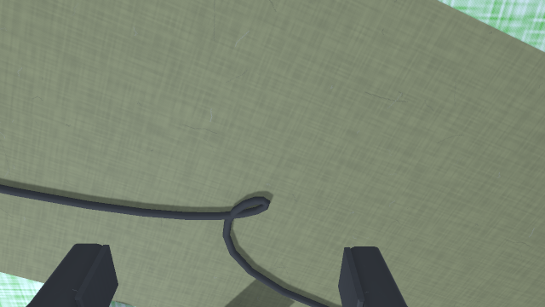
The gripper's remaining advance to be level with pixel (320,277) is 11.1 centimetres.
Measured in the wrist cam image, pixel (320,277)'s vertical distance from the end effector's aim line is 12.5 centimetres down.
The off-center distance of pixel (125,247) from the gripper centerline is 8.8 centimetres left.
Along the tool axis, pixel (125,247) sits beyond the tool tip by 11.2 centimetres.
